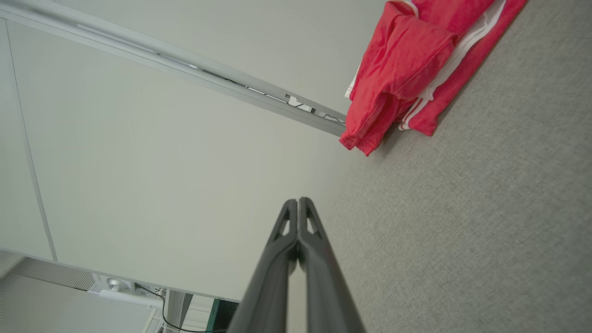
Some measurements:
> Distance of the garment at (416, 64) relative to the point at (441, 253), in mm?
Looks like 155 millimetres.
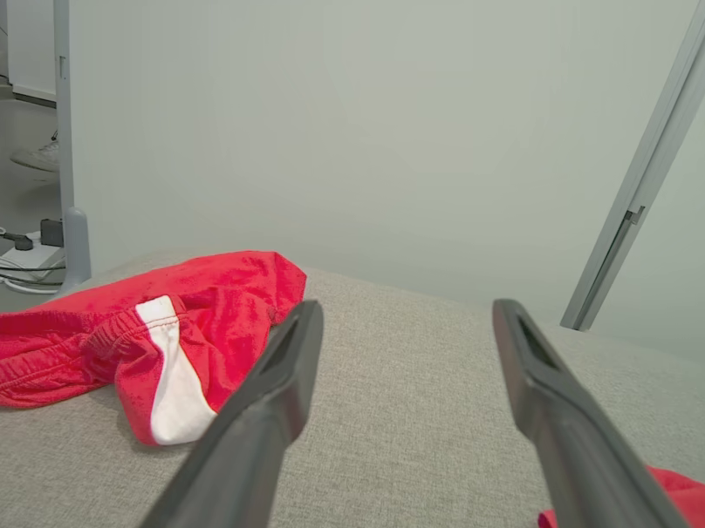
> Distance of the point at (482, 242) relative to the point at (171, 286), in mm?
Looks like 568 millimetres.
